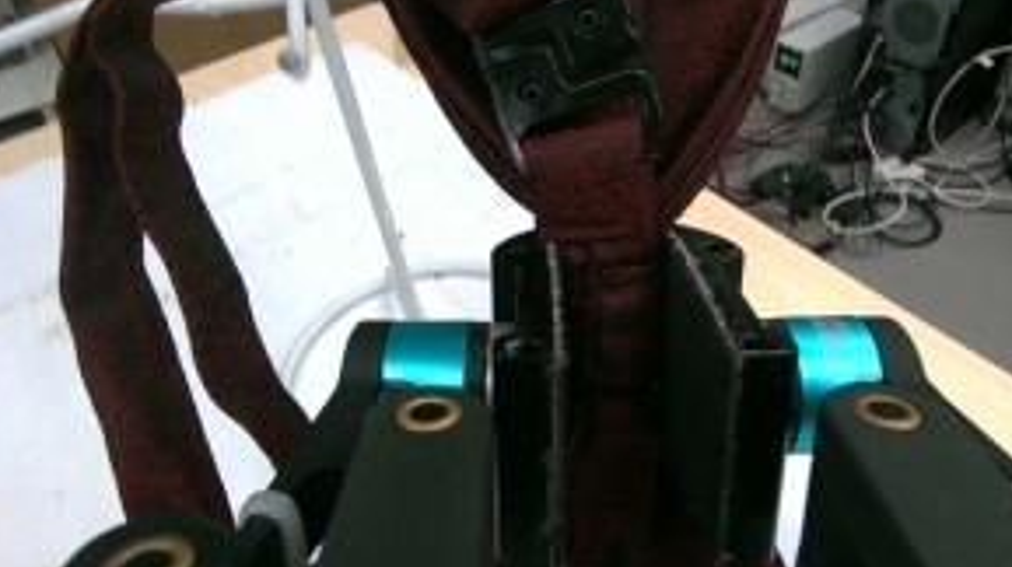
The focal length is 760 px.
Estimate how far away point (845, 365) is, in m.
0.078
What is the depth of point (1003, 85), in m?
1.444
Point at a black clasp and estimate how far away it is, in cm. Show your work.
Location: (562, 57)
Endpoints: (486, 82), (635, 30)
Apparent size = √((635 − 486)² + (82 − 30)²) = 158 px
True size ≈ 1.9 cm
Distance = focal length × true size / apparent size = 760 × 1.9 / 158 = 9.1 cm
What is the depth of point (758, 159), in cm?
152.8
